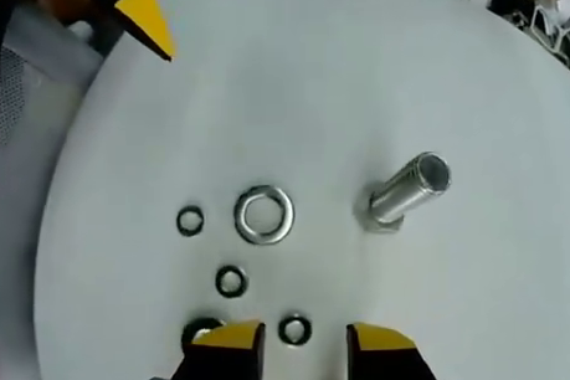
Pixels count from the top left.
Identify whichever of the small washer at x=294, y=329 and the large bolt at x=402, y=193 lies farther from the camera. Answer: small washer
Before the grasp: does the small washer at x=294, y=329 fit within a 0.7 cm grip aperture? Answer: no
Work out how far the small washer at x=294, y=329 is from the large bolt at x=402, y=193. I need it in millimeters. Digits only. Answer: 93
